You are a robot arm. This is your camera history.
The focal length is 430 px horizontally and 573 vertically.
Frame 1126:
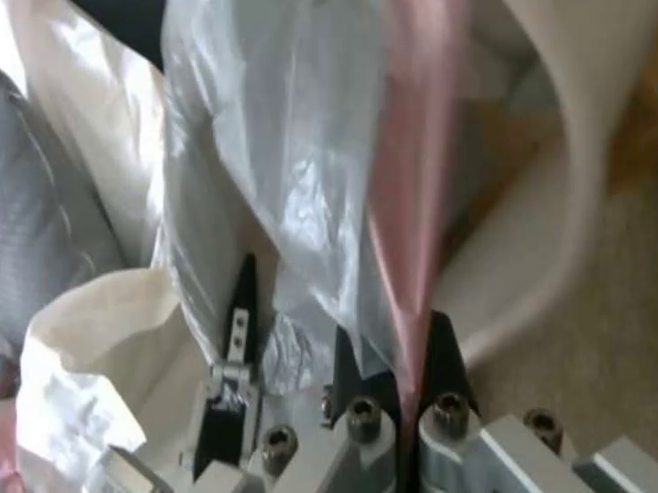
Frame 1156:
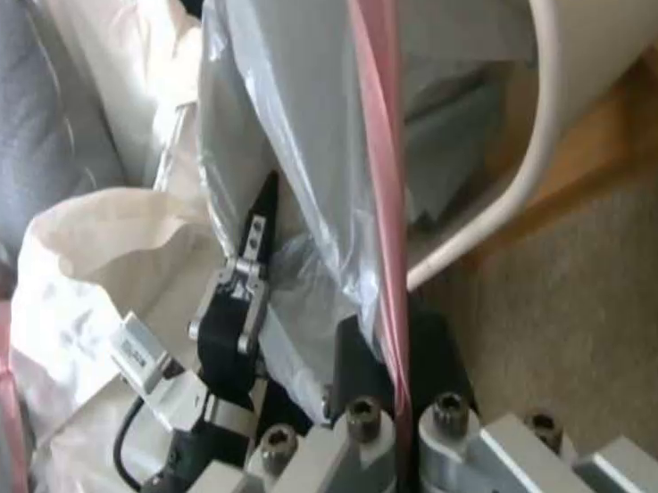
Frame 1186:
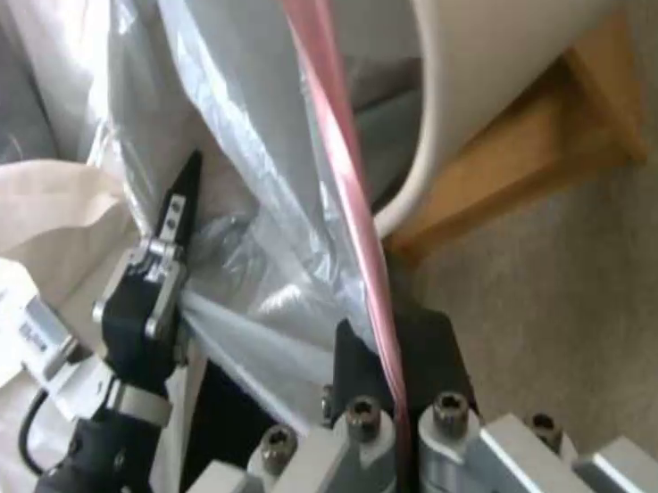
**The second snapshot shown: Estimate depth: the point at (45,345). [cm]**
41.4

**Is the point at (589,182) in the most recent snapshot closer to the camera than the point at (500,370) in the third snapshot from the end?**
Yes.

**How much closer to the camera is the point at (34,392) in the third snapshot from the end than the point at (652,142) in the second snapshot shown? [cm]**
9.4

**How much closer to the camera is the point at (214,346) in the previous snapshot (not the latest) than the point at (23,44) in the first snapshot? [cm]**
40.7

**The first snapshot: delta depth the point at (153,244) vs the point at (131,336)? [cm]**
29.7

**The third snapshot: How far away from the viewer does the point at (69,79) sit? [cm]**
65.4

